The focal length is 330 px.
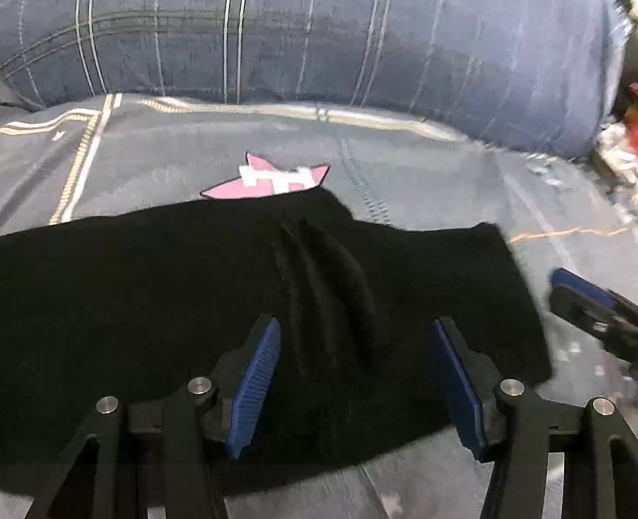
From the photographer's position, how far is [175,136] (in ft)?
0.810

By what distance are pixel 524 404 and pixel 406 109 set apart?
413 mm

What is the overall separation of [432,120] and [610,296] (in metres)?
0.336

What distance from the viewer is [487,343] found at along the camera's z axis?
17.6 cm

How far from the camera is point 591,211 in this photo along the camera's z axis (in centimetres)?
39.8

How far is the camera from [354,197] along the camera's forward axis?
0.827 ft

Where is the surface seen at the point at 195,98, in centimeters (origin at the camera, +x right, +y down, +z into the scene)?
(-13.9, -17.3, 31.2)

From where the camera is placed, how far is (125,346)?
0.134 meters

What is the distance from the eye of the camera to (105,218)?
170 mm

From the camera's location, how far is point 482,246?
0.217 meters

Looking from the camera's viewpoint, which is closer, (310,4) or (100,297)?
(100,297)

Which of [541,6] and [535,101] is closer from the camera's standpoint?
[541,6]

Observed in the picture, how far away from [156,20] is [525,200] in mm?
461

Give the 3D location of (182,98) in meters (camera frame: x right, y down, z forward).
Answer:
(-0.147, -0.164, 0.293)

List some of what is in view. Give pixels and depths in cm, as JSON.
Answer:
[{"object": "grey bedsheet", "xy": [412, 173], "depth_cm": 29.9}, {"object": "large blue plaid pillow", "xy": [278, 1], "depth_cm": 25.6}]

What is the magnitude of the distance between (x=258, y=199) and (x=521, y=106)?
18.91 inches

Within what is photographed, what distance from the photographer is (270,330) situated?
11.1 cm

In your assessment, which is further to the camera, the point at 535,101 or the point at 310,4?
the point at 535,101
